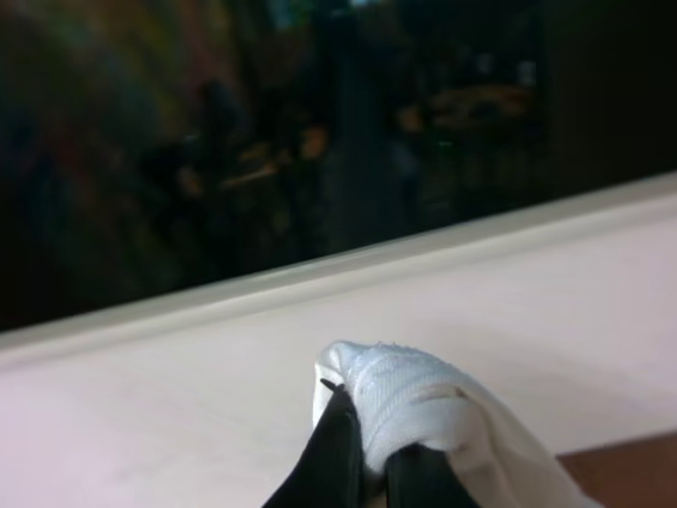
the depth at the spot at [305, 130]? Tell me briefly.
It's about 54.0 cm away.

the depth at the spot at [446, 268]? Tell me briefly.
It's about 51.6 cm away.

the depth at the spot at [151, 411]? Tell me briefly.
It's about 61.1 cm away.

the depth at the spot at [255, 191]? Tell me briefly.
It's about 57.3 cm away.

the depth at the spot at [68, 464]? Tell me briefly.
It's about 65.7 cm away.

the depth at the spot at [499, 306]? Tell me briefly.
It's about 53.4 cm away.

